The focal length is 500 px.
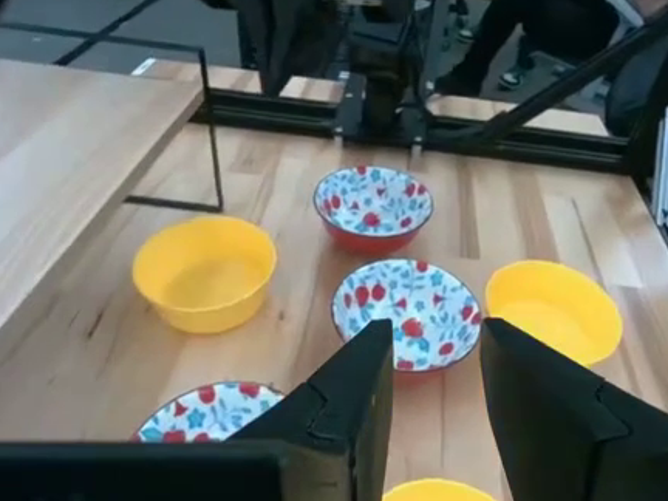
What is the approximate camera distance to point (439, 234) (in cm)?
55.7

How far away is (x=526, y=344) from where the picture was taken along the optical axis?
0.09 m

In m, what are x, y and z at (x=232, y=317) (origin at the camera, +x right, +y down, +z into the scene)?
(-0.083, 0.057, 0.432)

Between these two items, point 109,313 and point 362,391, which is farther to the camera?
point 109,313

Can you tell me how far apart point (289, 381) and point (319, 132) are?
0.40 meters

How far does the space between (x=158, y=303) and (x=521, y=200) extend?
0.44 m

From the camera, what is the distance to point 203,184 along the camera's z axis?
616mm

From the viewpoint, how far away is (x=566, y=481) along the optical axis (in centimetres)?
6.3

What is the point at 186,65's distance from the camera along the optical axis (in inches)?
34.11

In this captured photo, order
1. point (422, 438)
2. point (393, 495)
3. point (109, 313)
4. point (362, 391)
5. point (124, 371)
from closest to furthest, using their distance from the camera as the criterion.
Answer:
point (362, 391), point (393, 495), point (422, 438), point (124, 371), point (109, 313)

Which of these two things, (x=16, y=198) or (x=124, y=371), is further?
(x=124, y=371)

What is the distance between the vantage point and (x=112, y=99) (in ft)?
1.48

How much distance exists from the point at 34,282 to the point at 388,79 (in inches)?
18.83

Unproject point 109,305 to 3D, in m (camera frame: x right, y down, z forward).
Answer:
(-0.198, 0.049, 0.471)

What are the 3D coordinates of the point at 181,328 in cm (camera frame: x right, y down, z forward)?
(-12.6, 6.6, 43.9)

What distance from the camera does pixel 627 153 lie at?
65.4 centimetres

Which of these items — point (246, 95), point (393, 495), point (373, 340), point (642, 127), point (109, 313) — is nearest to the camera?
point (373, 340)

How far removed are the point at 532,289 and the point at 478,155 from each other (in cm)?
27.8

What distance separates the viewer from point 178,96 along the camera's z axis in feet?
1.51

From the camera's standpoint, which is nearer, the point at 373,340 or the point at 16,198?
the point at 373,340

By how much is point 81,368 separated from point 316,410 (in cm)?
41.3

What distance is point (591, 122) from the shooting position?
2.528 ft

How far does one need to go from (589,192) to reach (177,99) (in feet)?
1.67
